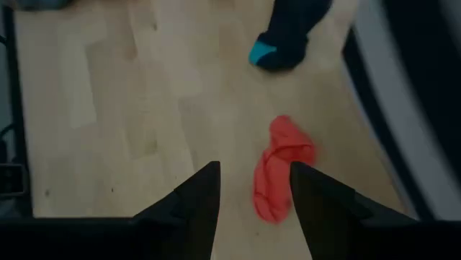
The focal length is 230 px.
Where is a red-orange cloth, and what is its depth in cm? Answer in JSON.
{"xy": [290, 148], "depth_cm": 30.0}
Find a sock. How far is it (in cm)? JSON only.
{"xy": [277, 53], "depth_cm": 32.8}
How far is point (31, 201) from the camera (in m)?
0.338
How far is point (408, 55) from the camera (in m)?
0.189
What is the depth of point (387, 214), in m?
0.061
